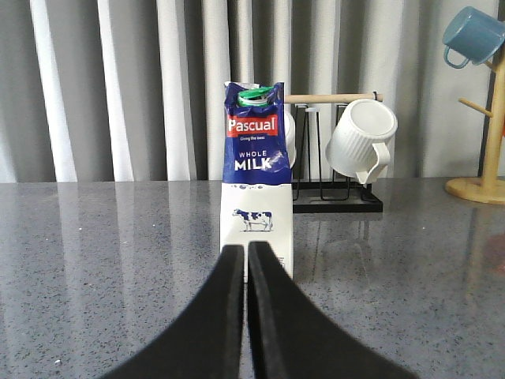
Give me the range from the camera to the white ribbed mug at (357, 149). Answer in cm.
~55.2 cm

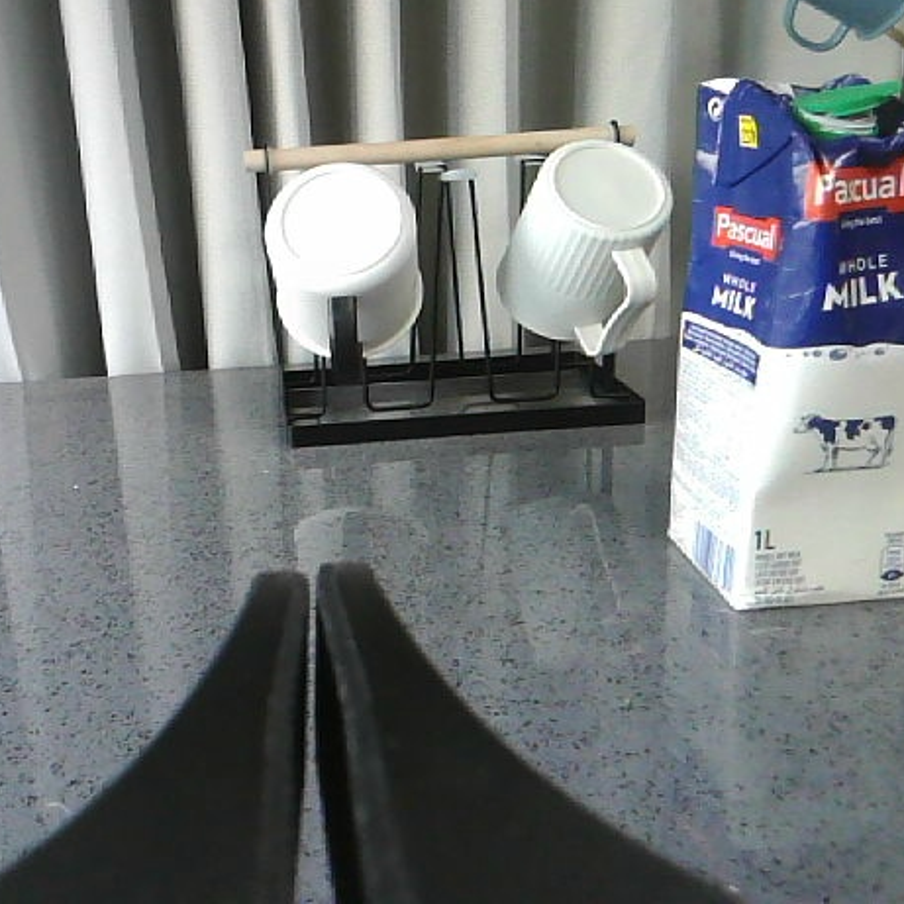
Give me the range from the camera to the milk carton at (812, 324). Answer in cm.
~34.5 cm

